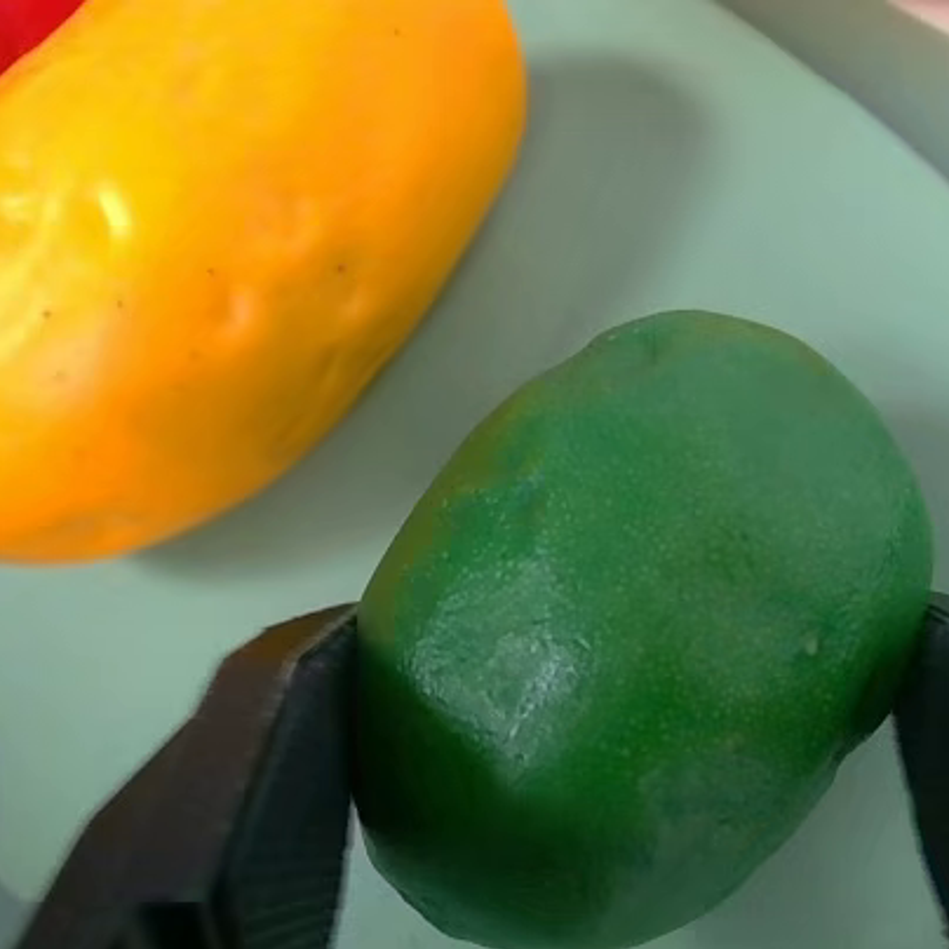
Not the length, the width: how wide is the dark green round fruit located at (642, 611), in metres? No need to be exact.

0.05 m

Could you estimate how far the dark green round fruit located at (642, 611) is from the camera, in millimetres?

76 mm

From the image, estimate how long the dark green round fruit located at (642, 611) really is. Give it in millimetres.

66 mm

